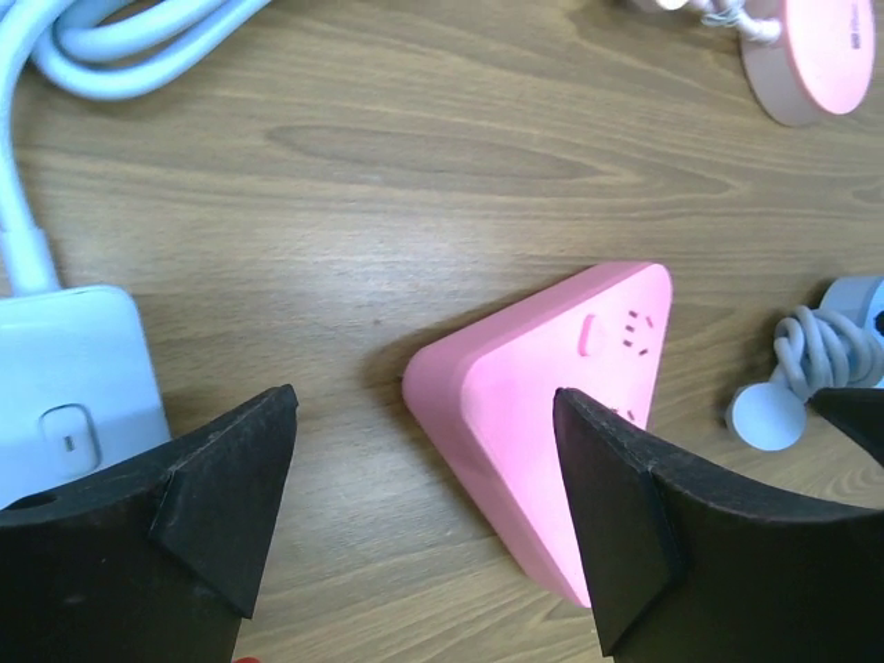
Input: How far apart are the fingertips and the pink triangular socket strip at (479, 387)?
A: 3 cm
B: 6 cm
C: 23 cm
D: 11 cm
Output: A
